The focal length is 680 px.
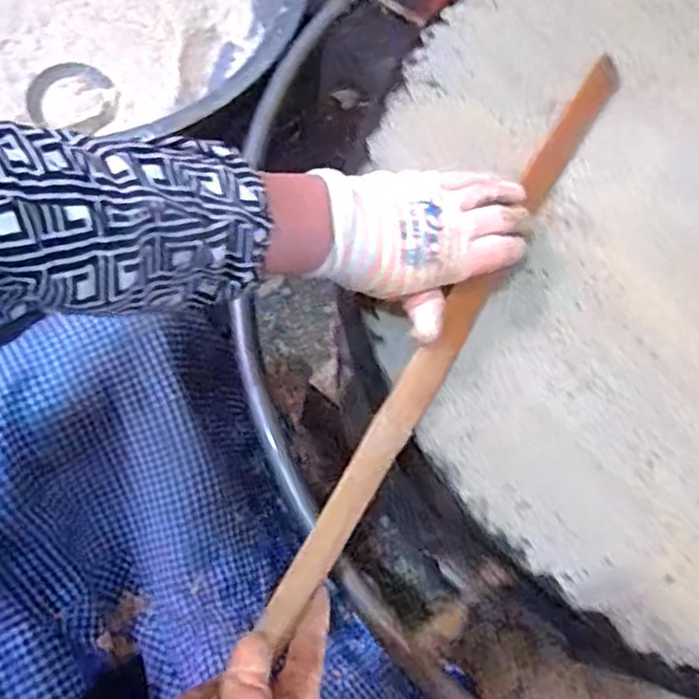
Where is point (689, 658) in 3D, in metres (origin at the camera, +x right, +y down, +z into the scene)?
(0.205, 0.186, 0.430)

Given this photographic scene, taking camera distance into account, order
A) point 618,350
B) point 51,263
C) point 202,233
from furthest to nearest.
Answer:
1. point 618,350
2. point 202,233
3. point 51,263

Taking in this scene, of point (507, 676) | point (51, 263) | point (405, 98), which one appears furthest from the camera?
point (507, 676)

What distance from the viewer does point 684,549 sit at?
1.464ft

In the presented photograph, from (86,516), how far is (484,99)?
447 millimetres

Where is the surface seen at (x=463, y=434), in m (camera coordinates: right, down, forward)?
(0.076, 0.056, 0.461)

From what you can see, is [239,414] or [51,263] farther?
[239,414]

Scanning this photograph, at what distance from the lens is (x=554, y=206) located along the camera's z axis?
512 millimetres

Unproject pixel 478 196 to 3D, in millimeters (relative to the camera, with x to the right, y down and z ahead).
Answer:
(86, -103, 459)

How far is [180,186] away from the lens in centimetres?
33.8

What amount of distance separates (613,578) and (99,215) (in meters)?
0.37

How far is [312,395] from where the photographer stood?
866 millimetres

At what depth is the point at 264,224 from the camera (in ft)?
1.21

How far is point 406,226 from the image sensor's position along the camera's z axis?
429mm

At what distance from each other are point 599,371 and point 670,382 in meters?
0.05

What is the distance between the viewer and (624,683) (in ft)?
3.07

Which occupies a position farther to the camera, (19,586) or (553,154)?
(553,154)

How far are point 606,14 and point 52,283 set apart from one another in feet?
1.66

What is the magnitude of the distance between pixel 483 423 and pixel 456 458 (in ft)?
0.10

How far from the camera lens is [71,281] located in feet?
0.98

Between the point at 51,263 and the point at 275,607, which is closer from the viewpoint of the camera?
the point at 51,263

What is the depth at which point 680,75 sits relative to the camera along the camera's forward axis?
1.833ft

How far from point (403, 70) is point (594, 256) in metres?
0.21
